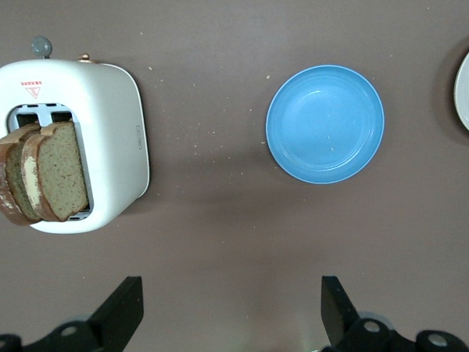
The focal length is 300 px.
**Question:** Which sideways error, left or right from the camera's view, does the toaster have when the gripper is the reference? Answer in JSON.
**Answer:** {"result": "left"}

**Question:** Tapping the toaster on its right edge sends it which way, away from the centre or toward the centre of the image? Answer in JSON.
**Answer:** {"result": "away from the centre"}

